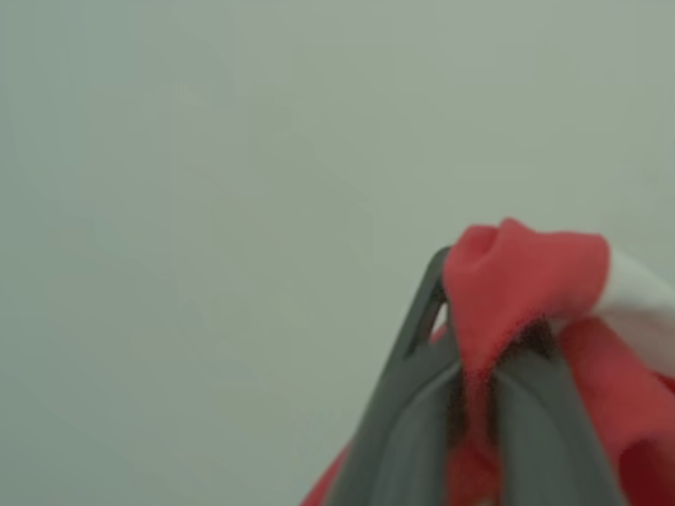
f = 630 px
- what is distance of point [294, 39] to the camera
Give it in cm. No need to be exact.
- about 53 centimetres
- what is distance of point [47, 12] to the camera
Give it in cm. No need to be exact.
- about 54 centimetres
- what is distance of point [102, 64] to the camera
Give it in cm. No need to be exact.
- about 55 centimetres
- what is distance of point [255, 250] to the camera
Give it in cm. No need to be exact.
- about 57 centimetres
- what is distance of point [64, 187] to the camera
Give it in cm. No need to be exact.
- about 57 centimetres
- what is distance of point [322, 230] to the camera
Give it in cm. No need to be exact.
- about 56 centimetres
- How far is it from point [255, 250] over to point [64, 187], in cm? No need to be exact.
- about 16 centimetres
